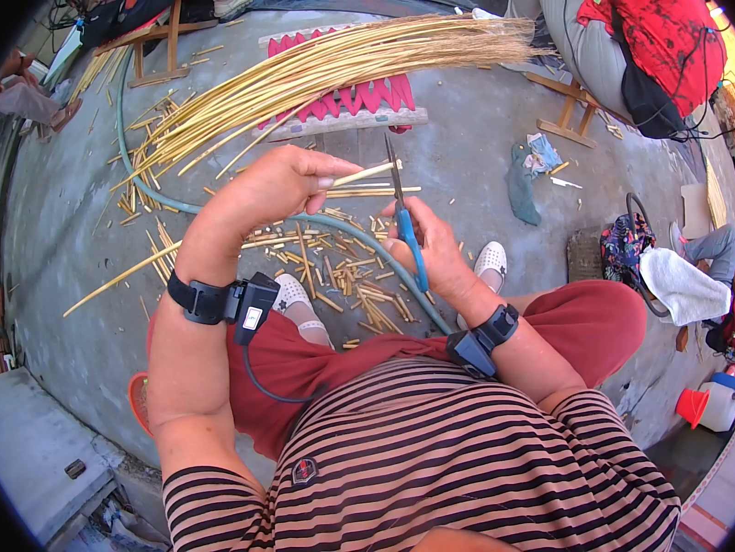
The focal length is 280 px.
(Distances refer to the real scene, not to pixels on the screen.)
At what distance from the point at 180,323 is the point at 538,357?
37.9 centimetres

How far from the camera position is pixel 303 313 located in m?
0.654

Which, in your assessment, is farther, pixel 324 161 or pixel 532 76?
pixel 532 76

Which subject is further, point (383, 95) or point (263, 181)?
point (383, 95)

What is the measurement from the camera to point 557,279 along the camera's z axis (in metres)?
0.753

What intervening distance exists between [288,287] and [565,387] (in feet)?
1.950

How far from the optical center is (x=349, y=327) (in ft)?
2.301

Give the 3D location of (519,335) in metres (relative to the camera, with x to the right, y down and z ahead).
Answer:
(0.180, 0.071, 0.298)

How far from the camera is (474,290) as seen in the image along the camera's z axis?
1.007 feet

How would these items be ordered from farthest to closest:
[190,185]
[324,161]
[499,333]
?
1. [190,185]
2. [499,333]
3. [324,161]

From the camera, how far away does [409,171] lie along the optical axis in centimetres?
69.2

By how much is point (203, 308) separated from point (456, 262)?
0.845 feet

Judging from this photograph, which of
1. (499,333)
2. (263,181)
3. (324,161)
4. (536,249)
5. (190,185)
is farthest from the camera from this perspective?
(536,249)

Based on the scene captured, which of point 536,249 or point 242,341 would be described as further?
point 536,249

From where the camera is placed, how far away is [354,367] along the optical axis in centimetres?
35.7

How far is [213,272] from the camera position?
207 mm

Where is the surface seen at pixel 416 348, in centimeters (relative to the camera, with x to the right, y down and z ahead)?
(6.5, 9.7, 36.6)

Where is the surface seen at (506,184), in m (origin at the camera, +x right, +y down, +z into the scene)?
(0.397, -0.263, 0.712)

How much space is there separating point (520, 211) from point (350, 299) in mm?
536

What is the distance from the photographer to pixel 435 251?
0.965 ft

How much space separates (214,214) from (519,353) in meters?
0.345

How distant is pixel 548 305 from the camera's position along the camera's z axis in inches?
15.45

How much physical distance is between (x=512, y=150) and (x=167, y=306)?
0.887 metres
